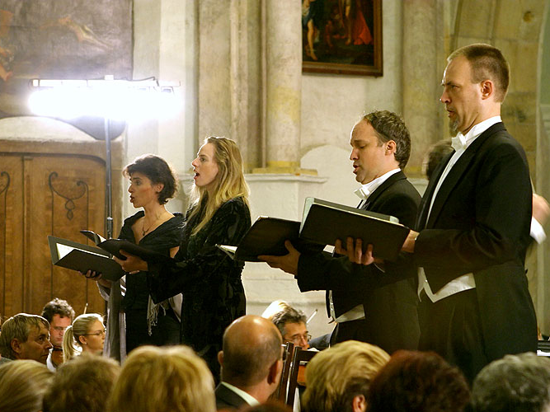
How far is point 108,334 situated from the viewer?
863 centimetres

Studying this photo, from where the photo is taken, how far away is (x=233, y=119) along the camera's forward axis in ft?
52.1

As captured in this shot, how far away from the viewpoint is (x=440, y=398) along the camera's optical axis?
3.67 meters

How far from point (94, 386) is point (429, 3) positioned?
1327cm

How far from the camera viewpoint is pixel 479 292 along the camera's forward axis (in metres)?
5.17

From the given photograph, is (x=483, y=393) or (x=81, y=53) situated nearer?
(x=483, y=393)

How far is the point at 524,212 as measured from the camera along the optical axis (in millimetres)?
5223

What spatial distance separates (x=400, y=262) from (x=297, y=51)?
10.0 meters

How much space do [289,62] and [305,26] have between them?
1.21m

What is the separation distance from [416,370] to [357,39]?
44.6 feet

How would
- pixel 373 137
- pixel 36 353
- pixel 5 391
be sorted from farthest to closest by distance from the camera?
1. pixel 36 353
2. pixel 373 137
3. pixel 5 391

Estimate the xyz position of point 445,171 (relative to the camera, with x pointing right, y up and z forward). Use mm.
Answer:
(541, 108, 5498)

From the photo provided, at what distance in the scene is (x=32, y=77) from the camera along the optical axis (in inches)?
623

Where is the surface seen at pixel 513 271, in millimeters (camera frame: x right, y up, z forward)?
(714, -196, 5198)

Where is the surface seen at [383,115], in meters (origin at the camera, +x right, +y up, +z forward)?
(0.42, 0.35, 6.68)

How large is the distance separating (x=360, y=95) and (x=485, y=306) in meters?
12.1

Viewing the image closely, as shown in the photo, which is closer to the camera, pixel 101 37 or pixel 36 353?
pixel 36 353

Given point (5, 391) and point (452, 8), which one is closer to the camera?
point (5, 391)

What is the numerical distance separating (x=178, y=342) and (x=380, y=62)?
9.25 metres

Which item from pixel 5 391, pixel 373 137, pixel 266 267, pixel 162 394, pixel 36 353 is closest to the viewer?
pixel 162 394

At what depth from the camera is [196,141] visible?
1611 cm

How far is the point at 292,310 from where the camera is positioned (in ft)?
34.9

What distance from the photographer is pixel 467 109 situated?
5436 millimetres
